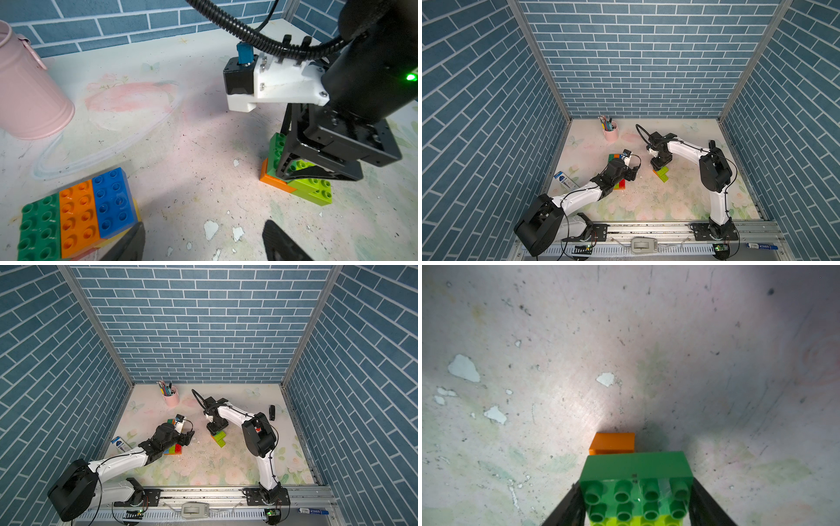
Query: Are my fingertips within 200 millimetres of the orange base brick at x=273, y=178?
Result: yes
